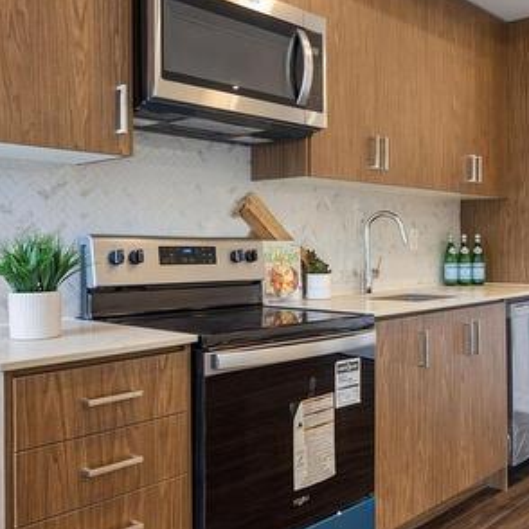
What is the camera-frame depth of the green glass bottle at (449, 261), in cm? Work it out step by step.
Opposite edges: (451, 236), (450, 285)
Physical size parallel to the image plane ≈ 26.7 cm
Size in pixels = √((451 − 450)² + (285 − 236)²) = 49 px
Focal length ≈ 660 px
Distance from the camera = focal length × physical size / size in pixels = 660 × 26.7 / 49 = 359.6 cm
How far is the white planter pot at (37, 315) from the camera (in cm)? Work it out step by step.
Opposite edges: (8, 315), (62, 315)
Physical size parallel to the image plane ≈ 12.9 cm
Size in pixels = 62 − 8 = 54 px
Distance from the camera = focal length × physical size / size in pixels = 660 × 12.9 / 54 = 157.7 cm
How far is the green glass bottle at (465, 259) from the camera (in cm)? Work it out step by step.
Opposite edges: (465, 234), (465, 285)
Physical size parallel to the image plane ≈ 27.2 cm
Size in pixels = 285 − 234 = 51 px
Distance from the camera = focal length × physical size / size in pixels = 660 × 27.2 / 51 = 352.0 cm
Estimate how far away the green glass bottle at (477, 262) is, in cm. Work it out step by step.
Opposite edges: (478, 234), (479, 285)
Physical size parallel to the image plane ≈ 27.2 cm
Size in pixels = √((479 − 478)² + (285 − 234)²) = 51 px
Distance from the camera = focal length × physical size / size in pixels = 660 × 27.2 / 51 = 352.0 cm
